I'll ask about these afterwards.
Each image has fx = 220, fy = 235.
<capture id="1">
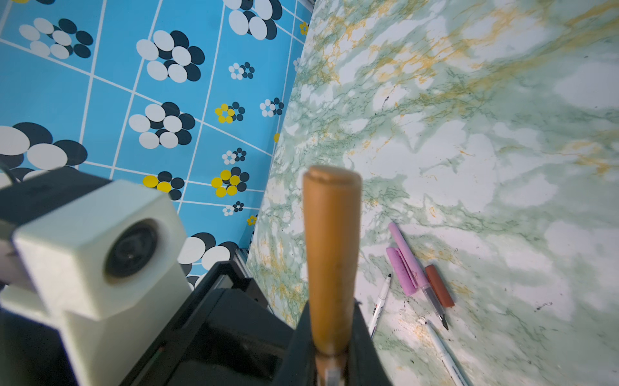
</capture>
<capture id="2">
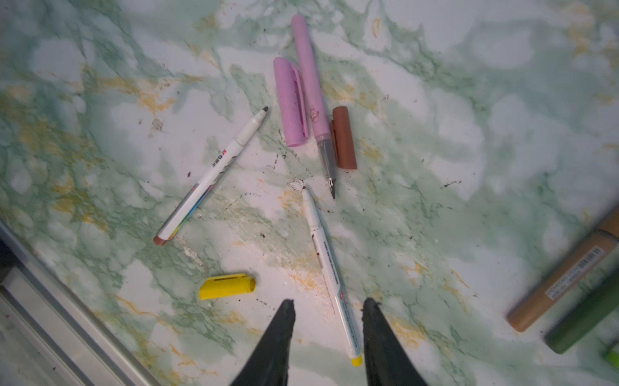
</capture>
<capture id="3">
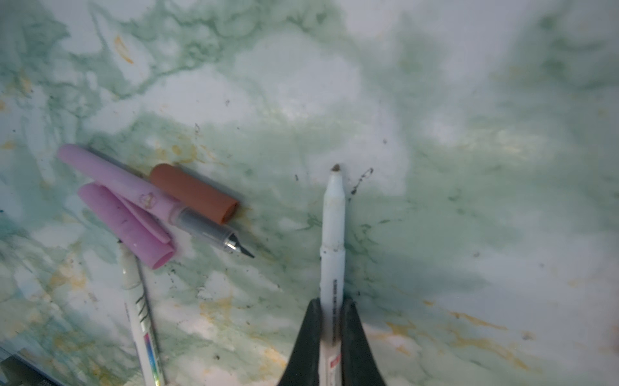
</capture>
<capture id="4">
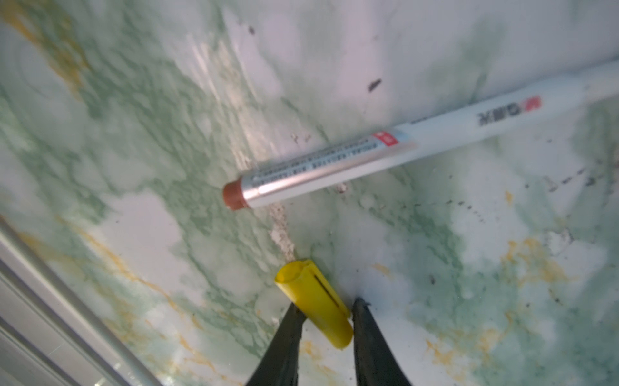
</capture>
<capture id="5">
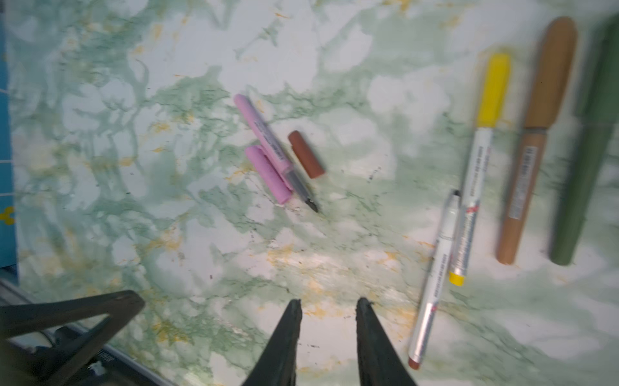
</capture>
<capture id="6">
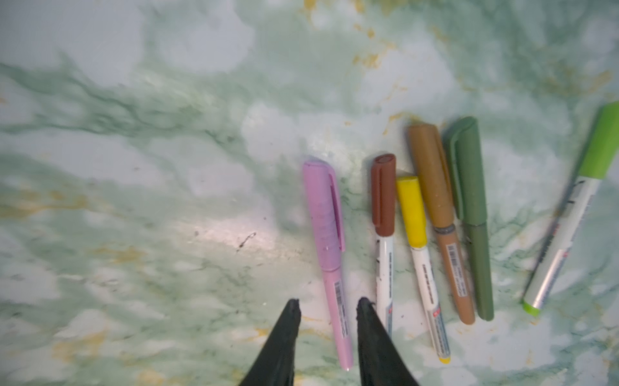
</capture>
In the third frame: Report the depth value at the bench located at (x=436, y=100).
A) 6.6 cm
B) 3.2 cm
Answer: A
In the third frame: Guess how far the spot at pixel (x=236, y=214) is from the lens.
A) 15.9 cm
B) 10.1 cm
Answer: B
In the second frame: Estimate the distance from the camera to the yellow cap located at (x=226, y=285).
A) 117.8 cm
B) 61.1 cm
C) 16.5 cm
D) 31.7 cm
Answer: C
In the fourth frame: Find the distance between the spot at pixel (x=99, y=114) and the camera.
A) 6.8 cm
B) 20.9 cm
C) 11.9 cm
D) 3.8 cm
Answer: A
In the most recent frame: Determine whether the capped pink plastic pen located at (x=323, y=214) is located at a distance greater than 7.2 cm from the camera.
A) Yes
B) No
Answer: A
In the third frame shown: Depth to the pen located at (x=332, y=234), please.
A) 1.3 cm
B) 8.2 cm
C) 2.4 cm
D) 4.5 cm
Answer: B
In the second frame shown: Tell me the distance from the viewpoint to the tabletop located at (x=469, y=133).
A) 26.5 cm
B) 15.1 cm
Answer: B
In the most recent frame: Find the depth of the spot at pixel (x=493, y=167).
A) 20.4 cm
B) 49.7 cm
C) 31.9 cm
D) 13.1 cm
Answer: D
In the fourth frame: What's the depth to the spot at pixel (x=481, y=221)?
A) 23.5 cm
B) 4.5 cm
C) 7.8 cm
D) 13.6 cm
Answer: C
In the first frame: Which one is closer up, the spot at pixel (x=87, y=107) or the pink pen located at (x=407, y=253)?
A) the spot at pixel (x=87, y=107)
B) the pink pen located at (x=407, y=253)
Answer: B
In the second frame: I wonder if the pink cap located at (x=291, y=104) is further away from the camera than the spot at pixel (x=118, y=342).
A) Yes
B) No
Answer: B
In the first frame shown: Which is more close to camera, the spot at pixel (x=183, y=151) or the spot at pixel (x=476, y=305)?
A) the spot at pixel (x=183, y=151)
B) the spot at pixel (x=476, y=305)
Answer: B
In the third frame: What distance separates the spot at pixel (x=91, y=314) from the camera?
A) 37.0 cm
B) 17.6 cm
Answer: B
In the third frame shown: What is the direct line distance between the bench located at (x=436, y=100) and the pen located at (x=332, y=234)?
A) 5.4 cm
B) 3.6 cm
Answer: A
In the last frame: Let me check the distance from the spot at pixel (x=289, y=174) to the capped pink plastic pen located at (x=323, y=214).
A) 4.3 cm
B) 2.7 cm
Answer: B
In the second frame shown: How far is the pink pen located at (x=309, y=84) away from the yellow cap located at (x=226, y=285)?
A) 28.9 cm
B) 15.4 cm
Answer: B
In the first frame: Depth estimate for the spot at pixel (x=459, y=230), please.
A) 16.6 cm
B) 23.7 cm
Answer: B
